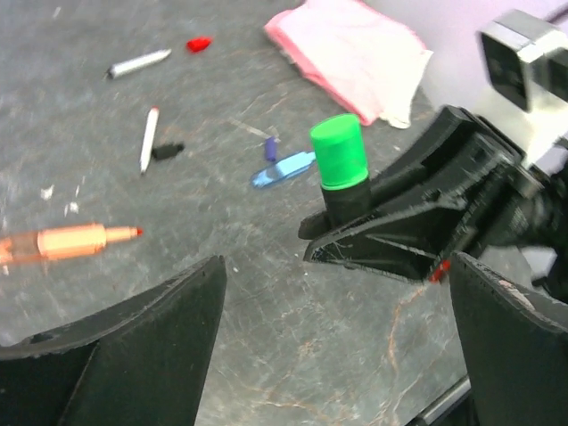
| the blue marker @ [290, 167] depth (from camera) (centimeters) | 47.8 |
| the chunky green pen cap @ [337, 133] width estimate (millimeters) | 25 |
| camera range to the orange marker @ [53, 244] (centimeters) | 32.2 |
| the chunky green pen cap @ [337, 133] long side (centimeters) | 3.7 |
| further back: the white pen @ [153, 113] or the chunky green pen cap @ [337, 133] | white pen |
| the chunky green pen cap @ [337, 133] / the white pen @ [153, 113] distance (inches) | 12.7 |
